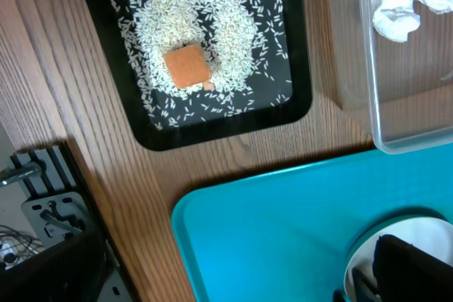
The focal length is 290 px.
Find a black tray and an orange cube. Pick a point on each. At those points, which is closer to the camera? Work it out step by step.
Black tray: pixel (172, 138), depth ≈ 32.5 cm
Orange cube: pixel (186, 64), depth ≈ 28.1 cm
Compare the depths: 28.1 < 32.5
Closer: orange cube
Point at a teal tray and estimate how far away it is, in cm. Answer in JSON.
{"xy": [268, 227], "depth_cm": 39.3}
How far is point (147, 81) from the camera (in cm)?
30.6
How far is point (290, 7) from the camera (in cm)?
28.9
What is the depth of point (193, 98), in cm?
31.8
